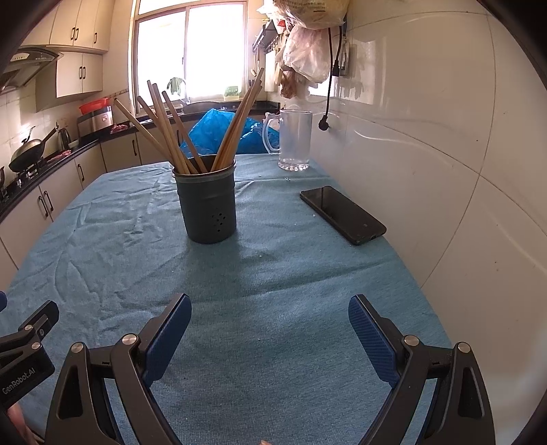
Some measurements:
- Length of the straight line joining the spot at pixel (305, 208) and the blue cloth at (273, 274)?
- About 16.0 centimeters apart.
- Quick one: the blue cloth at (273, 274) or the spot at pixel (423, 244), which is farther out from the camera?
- The spot at pixel (423, 244) is more distant.
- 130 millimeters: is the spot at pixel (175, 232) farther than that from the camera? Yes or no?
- Yes
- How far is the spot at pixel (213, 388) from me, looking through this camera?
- Its depth is about 13.4 centimeters.
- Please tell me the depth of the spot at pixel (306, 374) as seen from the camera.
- It's 14.7 centimeters away.
